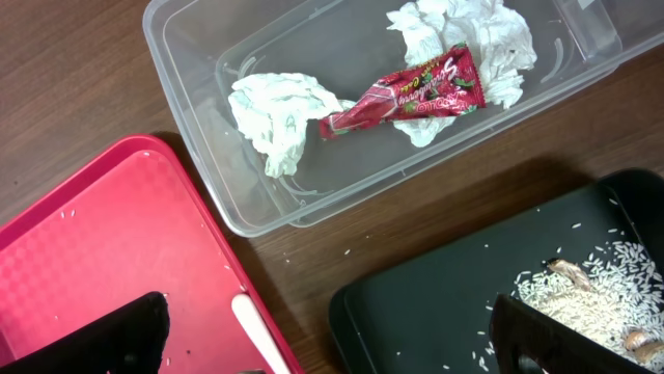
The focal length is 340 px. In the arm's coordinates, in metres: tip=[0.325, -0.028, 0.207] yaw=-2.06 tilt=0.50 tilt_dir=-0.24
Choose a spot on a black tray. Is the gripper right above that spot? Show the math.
Black tray: at (409, 315)
Spot straight below the gripper: (361, 237)
Error right in the picture: about 0.042 m
Error up in the picture: about -0.068 m
Picture right, in the arm's axes = (cos(yaw), sin(yaw)) = (cos(-2.06), sin(-2.06)) = (-0.470, -0.883)
Picture up, in the arm's axes = (-sin(yaw), cos(yaw)) = (0.883, -0.470)
Move = error right * picture right + error up * picture up = 0.042 * (-0.470, -0.883) + (-0.068) * (0.883, -0.470) = (-0.080, -0.005) m
New position = tip + move = (0.325, -0.028) + (-0.080, -0.005) = (0.245, -0.033) m
Distance to move = sqrt((-0.080)^2 + (-0.005)^2) = 0.080 m
Lined up (within 0.02 m)? 0.080 >= 0.02, so no
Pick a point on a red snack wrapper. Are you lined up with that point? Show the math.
Red snack wrapper: at (432, 89)
Spot straight below the gripper: (361, 237)
Error right in the picture: about 0.057 m
Error up in the picture: about 0.122 m
Picture right, in the arm's axes = (cos(yaw), sin(yaw)) = (cos(-2.06), sin(-2.06)) = (-0.470, -0.883)
Picture up, in the arm's axes = (-sin(yaw), cos(yaw)) = (0.883, -0.470)
Move = error right * picture right + error up * picture up = 0.057 * (-0.470, -0.883) + 0.122 * (0.883, -0.470) = (0.081, -0.108) m
New position = tip + move = (0.325, -0.028) + (0.081, -0.108) = (0.406, -0.136) m
Distance to move = sqrt(0.081^2 + (-0.108)^2) = 0.135 m
Lined up (within 0.02 m)? 0.135 >= 0.02, so no
